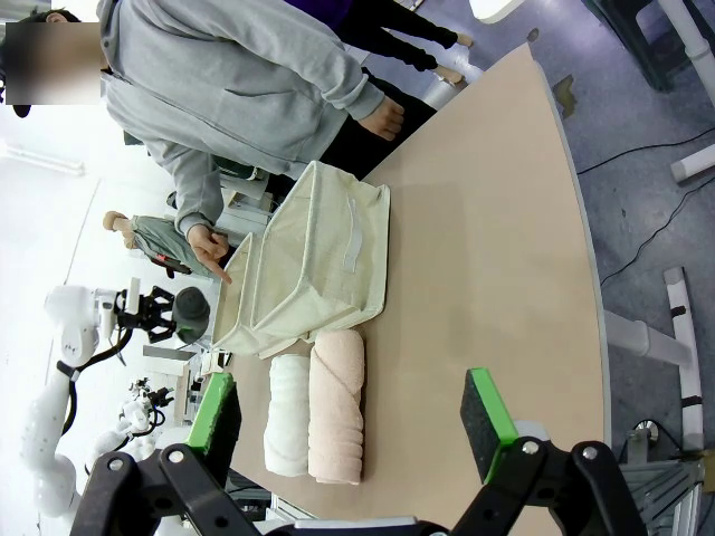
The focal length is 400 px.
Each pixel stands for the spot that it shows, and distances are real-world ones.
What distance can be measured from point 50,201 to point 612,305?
20.971ft

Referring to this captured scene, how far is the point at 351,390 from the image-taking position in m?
0.536

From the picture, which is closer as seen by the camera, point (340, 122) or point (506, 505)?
point (506, 505)

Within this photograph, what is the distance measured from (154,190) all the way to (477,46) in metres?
5.241

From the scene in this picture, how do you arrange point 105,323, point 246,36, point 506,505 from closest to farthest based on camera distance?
1. point 506,505
2. point 246,36
3. point 105,323

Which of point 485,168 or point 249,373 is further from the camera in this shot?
point 249,373

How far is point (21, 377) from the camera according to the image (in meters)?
3.441

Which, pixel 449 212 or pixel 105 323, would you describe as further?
pixel 105 323

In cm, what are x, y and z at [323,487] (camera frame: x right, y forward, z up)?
(-5.7, 59.7, -34.3)

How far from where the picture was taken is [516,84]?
16.92 inches

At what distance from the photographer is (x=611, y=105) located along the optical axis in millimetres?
1168

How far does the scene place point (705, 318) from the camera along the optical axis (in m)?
0.794

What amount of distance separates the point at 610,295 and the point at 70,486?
1.556 meters

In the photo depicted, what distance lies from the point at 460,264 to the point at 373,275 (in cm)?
15.7

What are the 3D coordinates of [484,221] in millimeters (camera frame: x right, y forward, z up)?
(141, 437, 61)

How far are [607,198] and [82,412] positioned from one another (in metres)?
5.213

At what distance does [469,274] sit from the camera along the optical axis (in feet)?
1.435

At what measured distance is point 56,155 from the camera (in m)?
4.626

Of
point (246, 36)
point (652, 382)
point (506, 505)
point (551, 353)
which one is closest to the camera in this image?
point (506, 505)

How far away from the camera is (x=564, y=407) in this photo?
0.965ft

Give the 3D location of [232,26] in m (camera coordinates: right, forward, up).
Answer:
(-0.195, 0.523, 0.388)

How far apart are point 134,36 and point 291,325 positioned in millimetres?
567

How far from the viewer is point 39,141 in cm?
434.6
